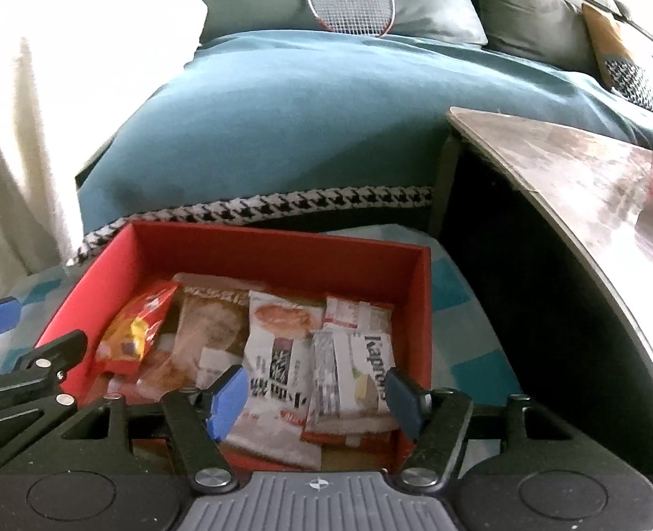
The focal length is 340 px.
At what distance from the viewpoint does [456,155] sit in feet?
1.04

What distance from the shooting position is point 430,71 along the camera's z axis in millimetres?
371

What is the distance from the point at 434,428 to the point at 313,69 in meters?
0.39

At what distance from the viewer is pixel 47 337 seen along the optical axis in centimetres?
20.5

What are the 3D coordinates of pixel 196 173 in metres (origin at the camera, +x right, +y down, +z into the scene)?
(-0.114, -0.083, 0.289)

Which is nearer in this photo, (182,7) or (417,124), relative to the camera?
(417,124)

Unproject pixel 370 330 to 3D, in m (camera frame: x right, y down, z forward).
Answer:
(0.036, 0.052, 0.275)

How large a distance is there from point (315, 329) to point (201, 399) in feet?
0.60

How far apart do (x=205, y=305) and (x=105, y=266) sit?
107 millimetres

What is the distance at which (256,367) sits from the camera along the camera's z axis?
0.768 feet

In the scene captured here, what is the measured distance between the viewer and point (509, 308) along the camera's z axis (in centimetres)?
26.3

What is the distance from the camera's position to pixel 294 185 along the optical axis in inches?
12.23

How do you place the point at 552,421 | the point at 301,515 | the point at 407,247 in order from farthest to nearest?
the point at 407,247 → the point at 552,421 → the point at 301,515

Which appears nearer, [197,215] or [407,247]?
[407,247]

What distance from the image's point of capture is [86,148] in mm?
274

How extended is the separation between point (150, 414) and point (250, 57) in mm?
535

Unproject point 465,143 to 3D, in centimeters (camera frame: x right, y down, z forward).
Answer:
(11.9, -10.7, 27.2)

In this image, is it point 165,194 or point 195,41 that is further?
point 195,41

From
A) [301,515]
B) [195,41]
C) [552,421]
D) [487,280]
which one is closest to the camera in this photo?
[301,515]

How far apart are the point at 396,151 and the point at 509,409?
0.922 feet

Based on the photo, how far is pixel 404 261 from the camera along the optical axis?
0.28 m

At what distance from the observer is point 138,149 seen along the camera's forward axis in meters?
0.28

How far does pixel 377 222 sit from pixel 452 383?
17.9cm
